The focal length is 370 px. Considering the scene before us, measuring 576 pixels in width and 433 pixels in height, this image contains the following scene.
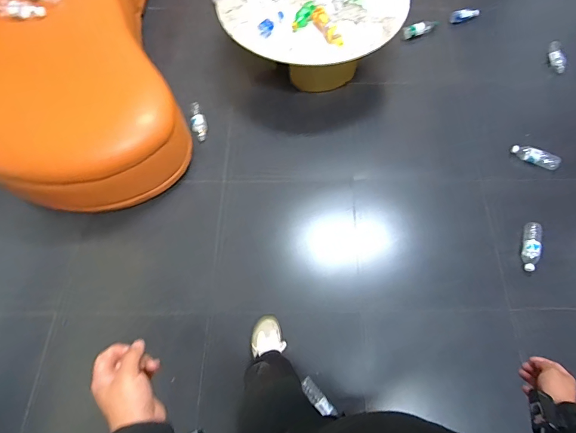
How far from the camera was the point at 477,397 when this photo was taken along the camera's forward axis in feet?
4.50

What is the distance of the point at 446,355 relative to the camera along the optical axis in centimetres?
142.3

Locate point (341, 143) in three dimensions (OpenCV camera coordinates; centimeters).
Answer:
(23.8, -32.0, 161.6)

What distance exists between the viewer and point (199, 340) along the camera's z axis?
1314 millimetres

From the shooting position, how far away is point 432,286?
1.46 m

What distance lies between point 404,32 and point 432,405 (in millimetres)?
1745

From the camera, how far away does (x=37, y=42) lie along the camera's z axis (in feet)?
4.94

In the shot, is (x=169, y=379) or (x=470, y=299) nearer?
(x=169, y=379)

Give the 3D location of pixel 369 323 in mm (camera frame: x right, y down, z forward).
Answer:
(335, 436, 1488)

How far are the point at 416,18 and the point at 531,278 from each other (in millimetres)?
1718

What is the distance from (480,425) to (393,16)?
165.1 centimetres

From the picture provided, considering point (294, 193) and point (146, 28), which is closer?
point (294, 193)

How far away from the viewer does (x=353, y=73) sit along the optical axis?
1.76 m

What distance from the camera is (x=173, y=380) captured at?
1270 mm

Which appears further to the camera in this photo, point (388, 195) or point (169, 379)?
point (388, 195)

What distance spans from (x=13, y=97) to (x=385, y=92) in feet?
5.27

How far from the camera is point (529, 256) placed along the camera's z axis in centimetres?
135.6

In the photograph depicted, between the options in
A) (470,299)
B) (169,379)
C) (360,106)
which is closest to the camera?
(169,379)

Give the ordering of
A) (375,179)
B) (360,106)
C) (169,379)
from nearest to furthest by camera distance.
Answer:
(169,379)
(375,179)
(360,106)

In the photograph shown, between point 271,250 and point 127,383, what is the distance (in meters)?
1.06

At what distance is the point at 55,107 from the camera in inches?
59.84

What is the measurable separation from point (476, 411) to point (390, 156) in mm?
1066

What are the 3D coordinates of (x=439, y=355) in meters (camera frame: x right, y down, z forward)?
(0.607, 0.555, 1.428)
